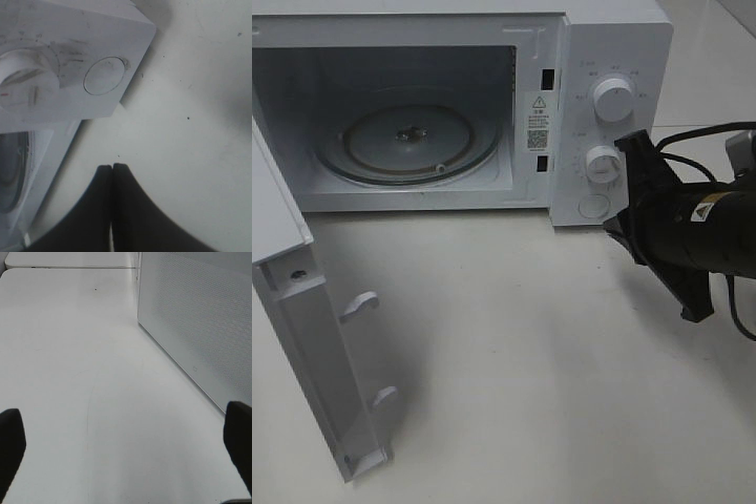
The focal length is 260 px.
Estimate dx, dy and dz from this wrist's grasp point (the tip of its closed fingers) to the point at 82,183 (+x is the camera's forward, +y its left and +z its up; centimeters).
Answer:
(20.2, 4.7, -4.5)

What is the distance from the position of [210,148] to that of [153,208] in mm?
119

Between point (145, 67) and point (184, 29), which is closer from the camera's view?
point (184, 29)

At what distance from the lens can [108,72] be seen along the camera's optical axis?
7.67 inches

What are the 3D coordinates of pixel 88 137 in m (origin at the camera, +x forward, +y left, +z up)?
(0.306, 0.044, -0.014)

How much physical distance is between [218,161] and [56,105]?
4.77 inches

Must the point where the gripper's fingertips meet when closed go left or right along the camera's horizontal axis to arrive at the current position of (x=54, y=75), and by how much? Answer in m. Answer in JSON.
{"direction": "left", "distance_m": 0.034}

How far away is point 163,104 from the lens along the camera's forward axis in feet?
0.714

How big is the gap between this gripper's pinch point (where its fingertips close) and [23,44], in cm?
8.9

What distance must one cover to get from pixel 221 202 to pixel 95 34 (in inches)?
5.55

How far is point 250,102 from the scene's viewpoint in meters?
0.166

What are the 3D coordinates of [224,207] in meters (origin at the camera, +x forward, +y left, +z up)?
(0.186, -0.067, -0.055)

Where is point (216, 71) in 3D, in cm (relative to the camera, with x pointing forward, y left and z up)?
(18.1, -6.1, 3.7)

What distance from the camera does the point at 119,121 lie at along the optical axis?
262 mm

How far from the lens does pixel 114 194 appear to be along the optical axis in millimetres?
100

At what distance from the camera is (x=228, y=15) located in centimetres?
17.1

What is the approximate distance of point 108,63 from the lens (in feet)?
0.618

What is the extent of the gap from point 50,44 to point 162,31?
99 millimetres

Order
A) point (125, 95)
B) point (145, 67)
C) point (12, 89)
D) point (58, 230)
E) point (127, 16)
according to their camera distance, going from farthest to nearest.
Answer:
point (125, 95) > point (145, 67) > point (127, 16) > point (12, 89) > point (58, 230)

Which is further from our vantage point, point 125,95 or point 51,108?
point 125,95

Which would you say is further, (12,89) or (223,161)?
(223,161)

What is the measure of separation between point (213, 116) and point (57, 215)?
0.290 m

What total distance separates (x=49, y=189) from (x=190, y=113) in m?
0.280

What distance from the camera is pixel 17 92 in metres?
0.142

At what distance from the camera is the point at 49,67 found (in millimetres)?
147

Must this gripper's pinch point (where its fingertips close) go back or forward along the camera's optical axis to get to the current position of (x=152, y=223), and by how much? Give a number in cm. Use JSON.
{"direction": "back", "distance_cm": 4.8}

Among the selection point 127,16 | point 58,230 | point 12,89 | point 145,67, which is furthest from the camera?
point 145,67
